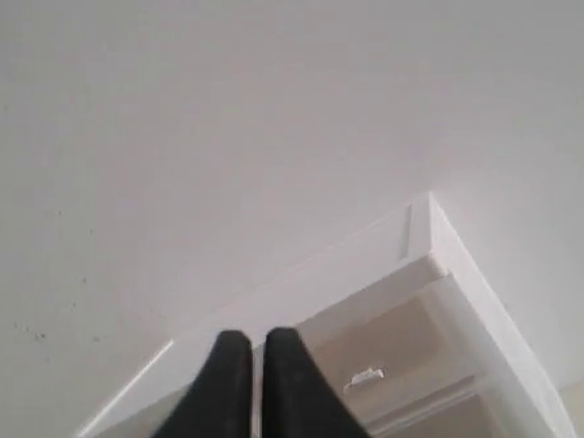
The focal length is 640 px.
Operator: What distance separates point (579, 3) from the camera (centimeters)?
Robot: 60.2 cm
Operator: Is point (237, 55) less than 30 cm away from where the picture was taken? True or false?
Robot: false
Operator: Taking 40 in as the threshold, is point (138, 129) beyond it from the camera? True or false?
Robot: false
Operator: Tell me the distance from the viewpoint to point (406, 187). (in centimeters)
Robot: 66.6 cm
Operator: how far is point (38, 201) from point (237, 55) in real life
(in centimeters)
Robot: 30.3 cm
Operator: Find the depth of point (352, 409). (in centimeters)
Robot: 46.9 cm
